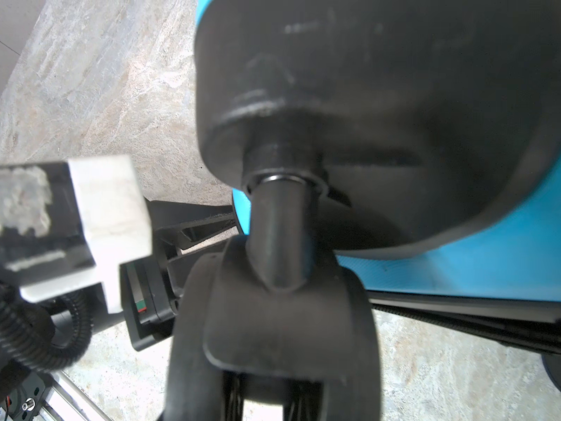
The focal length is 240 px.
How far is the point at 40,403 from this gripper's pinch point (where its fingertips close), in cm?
42.0

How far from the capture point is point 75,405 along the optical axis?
28.4 cm

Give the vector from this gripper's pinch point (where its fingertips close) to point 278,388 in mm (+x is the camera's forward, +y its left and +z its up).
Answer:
(-34, -9, 15)

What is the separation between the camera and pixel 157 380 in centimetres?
27.6

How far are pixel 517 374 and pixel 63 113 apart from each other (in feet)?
2.132

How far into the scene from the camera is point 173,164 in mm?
314

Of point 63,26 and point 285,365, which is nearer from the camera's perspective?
point 285,365

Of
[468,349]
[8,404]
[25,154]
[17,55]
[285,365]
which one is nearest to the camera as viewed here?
[285,365]

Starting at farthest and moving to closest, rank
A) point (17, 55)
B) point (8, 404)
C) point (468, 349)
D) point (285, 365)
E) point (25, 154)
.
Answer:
point (17, 55), point (25, 154), point (8, 404), point (468, 349), point (285, 365)

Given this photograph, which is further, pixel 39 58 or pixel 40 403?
pixel 39 58

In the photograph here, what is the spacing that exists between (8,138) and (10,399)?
0.382 metres

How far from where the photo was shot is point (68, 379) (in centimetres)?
29.0

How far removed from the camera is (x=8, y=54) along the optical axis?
0.394 m

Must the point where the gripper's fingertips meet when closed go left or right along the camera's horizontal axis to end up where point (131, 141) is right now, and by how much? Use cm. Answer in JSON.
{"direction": "left", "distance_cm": 20.6}

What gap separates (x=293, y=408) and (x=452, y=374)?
267 mm

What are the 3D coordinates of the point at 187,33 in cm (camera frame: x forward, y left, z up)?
(33.9, 13.4, 23.3)

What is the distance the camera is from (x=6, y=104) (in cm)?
38.1

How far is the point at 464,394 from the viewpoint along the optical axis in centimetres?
23.7

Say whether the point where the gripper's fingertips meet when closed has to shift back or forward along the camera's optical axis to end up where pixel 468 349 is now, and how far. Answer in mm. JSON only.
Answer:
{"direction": "forward", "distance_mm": 152}

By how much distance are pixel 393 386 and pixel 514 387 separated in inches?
4.13

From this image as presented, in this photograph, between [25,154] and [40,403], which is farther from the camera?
[25,154]

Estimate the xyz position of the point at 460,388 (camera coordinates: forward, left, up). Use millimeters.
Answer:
(238, -175, -163)

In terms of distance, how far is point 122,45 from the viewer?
353 millimetres

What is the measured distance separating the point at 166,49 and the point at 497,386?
537 mm

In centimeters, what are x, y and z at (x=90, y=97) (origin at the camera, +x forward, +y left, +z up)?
(35.1, 29.5, 16.4)

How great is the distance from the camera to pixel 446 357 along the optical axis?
24.4 cm

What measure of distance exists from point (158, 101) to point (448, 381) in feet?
1.525
